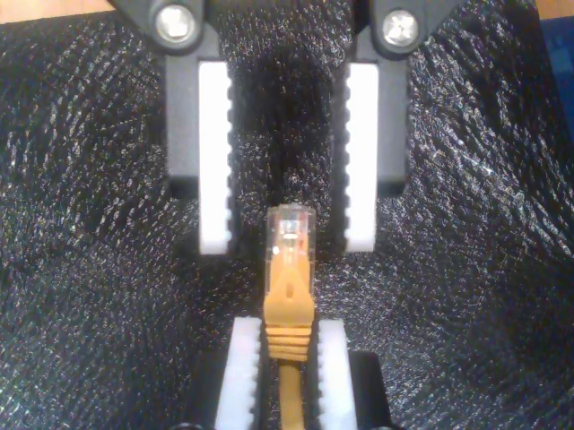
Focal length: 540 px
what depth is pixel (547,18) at Roughly 55.7 cm from the viewpoint.
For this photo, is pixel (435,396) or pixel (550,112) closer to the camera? That would be pixel (435,396).
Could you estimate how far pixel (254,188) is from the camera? It's roughly 44.7 cm from the lens.
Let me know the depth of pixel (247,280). I'd estimate 42.9 cm.
